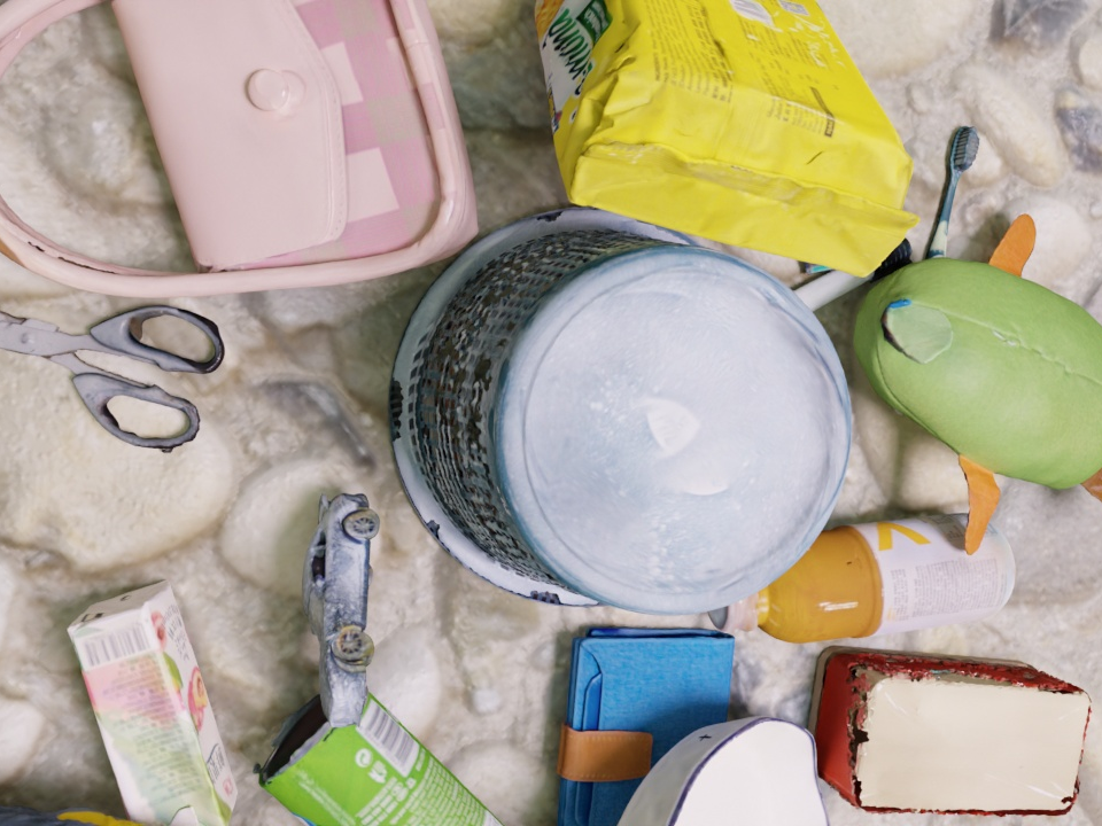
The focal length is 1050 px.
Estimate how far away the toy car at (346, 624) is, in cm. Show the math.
Edge pixels: (346, 493), (333, 726)
Physical size ≈ 11.5 cm
Size in pixels = sqrt((346 - 333)^2 + (726 - 493)^2) = 233 px
Distance from the camera = focal length * physical size / size in pixels = 1050 * 11.5 / 233 = 51.8 cm
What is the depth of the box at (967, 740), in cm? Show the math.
Edge pixels: (808, 724), (1084, 747)
Physical size ≈ 17.2 cm
Size in pixels = sqrt((1084 - 808)^2 + (747 - 724)^2) = 277 px
Distance from the camera = focal length * physical size / size in pixels = 1050 * 17.2 / 277 = 65.2 cm
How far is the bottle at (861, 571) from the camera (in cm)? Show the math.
Edge pixels: (708, 613), (1016, 574)
Physical size ≈ 18.7 cm
Size in pixels = sqrt((1016 - 708)^2 + (613 - 574)^2) = 310 px
Distance from the camera = focal length * physical size / size in pixels = 1050 * 18.7 / 310 = 63.3 cm
